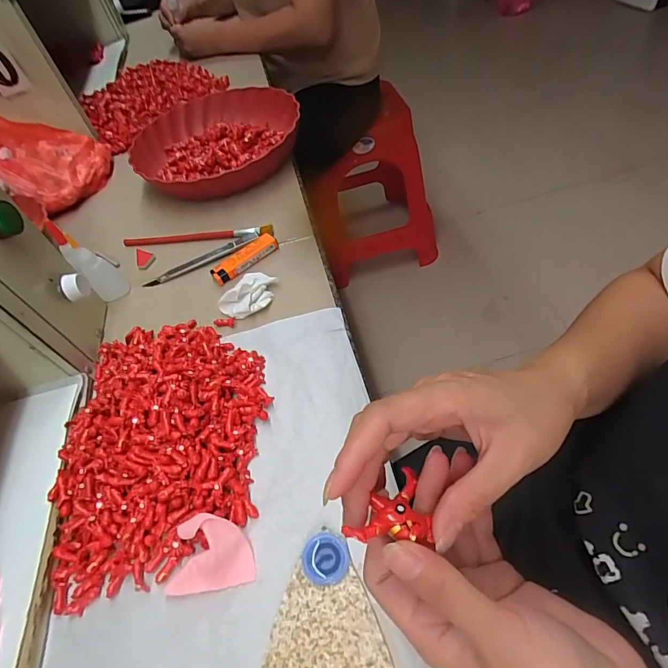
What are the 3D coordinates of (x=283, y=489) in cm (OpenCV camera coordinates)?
(-3.7, 11.5, 31.3)

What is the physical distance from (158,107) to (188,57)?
0.28 metres

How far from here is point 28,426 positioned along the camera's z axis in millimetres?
363

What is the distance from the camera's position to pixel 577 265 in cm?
170.5

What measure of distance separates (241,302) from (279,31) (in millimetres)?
675

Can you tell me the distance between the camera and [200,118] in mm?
650

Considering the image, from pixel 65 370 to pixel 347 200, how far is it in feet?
4.47

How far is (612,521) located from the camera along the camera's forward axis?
0.809 feet

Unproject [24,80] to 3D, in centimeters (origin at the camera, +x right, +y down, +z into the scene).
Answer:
(-44.9, -36.8, 61.0)

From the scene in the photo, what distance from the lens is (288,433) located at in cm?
34.1

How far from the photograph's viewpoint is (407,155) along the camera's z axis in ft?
3.96

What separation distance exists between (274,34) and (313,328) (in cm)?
72.9

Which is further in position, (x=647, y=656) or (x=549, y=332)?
(x=549, y=332)

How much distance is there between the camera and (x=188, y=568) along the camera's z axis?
28.1 centimetres

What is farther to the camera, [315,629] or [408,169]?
[408,169]

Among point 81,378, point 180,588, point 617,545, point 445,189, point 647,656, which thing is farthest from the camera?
point 445,189

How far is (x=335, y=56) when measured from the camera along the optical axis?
0.92m

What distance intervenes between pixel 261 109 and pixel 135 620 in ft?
2.15

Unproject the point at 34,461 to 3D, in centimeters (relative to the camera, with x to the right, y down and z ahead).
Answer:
(-24.3, 10.4, 34.3)

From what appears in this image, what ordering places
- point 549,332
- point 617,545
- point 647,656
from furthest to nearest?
point 549,332 → point 617,545 → point 647,656

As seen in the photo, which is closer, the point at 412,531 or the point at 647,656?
the point at 412,531

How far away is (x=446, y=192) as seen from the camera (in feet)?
4.59

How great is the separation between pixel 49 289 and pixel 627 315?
474 millimetres
